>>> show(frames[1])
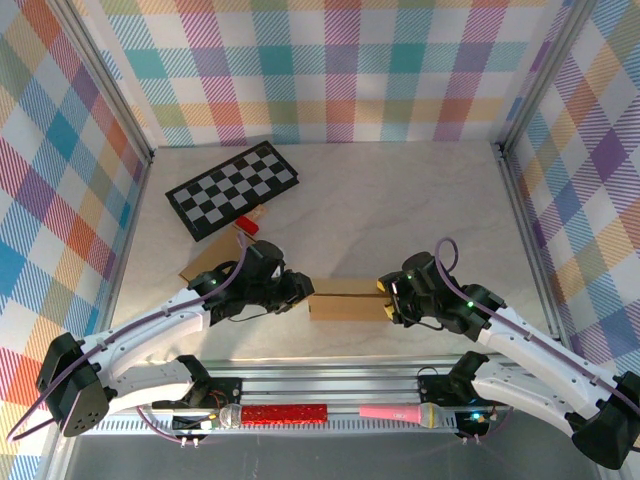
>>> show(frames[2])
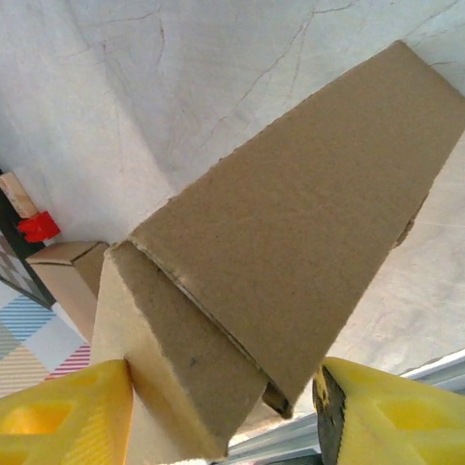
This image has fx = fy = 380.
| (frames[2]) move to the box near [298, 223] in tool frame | 17mm right, 37mm up and 11mm forward. |
